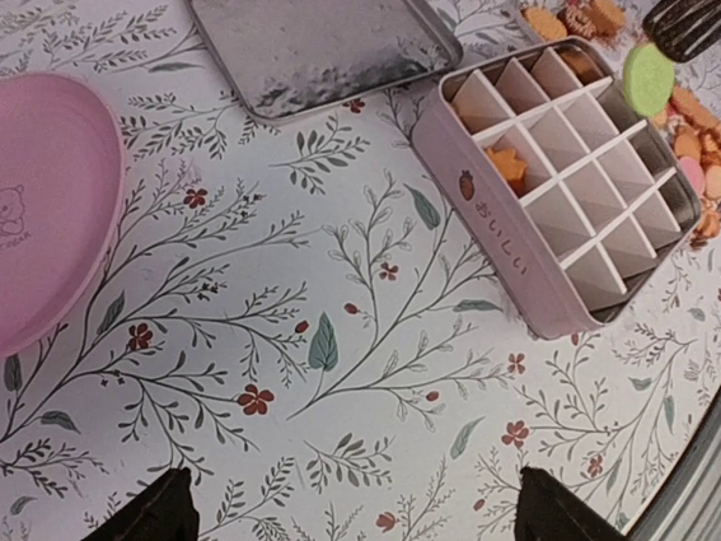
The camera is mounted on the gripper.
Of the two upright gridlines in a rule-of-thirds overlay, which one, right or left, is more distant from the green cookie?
Left.
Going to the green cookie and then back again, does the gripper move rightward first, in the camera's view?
Yes.
